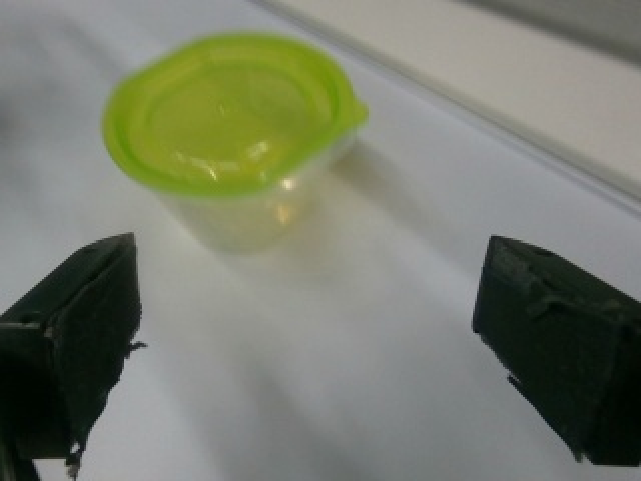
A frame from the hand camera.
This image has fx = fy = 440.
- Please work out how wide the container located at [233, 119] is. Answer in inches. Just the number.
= 3.9
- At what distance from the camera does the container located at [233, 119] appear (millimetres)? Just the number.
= 195
